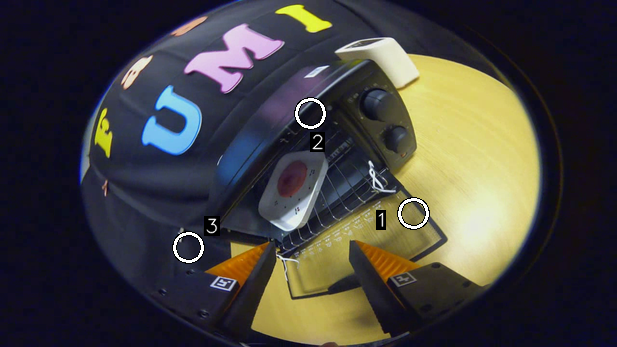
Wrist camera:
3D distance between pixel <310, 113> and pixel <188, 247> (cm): 87.5
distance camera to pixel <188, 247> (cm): 53.1
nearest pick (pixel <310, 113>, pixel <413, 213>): pixel <310, 113>
